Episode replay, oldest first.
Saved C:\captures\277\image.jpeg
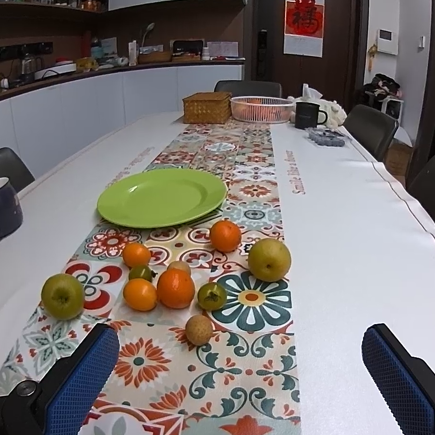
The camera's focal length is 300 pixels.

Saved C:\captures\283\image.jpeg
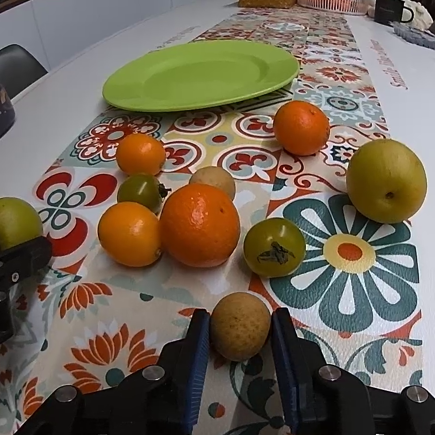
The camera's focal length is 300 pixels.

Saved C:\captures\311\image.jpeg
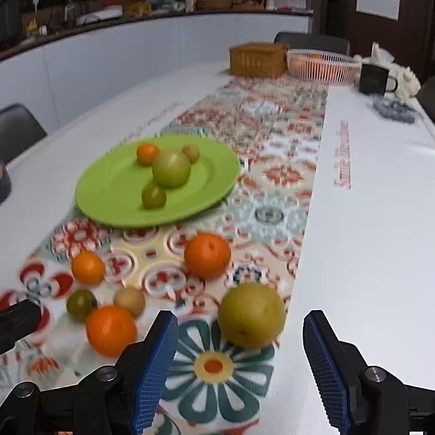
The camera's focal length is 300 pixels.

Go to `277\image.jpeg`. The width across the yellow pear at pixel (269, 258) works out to 5cm.
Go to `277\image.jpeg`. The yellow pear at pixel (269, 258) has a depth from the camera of 31cm.
